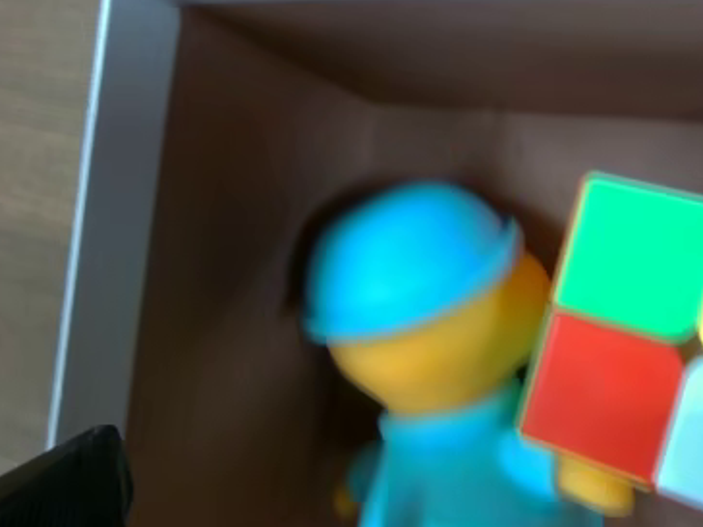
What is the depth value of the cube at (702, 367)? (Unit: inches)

3.9 inches.

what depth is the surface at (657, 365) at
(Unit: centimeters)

10.1 centimeters.

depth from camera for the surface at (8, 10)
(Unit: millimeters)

261 millimeters.

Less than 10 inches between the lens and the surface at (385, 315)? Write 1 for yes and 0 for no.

1

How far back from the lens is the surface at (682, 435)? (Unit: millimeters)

100 millimeters.

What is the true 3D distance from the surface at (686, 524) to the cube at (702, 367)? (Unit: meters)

0.067 meters.

